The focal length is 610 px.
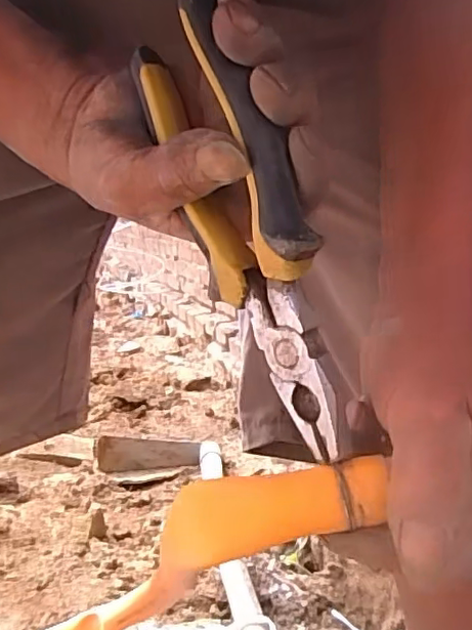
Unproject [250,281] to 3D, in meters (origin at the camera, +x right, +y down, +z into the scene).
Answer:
(0.006, -0.015, 0.263)

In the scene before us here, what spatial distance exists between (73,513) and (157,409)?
24.67 inches

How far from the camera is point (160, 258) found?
8.826 feet

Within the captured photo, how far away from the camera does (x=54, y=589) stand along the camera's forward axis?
0.74 metres

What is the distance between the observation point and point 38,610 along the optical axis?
0.71 metres

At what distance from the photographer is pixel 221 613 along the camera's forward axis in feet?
2.43

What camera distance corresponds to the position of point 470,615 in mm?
393

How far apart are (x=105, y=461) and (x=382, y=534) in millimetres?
1026

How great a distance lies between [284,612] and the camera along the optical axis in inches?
28.60

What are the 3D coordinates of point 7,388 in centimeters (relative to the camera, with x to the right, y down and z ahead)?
(-17.0, 5.5, 45.0)

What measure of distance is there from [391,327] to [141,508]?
95.6cm

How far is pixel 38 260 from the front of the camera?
436mm

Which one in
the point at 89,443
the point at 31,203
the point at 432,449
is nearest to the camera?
the point at 432,449

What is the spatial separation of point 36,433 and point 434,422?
0.36m

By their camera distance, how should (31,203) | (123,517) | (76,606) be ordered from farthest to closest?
(123,517)
(76,606)
(31,203)

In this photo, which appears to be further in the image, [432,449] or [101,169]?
[101,169]

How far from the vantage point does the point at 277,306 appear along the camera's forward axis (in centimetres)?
25.3

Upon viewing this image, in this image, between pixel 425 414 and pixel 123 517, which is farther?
pixel 123 517

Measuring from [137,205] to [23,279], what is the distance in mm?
195

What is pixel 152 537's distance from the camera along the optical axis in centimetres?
99.2

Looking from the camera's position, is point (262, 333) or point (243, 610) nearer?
point (262, 333)

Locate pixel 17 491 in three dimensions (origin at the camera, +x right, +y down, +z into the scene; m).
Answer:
(-0.395, 0.319, 1.092)
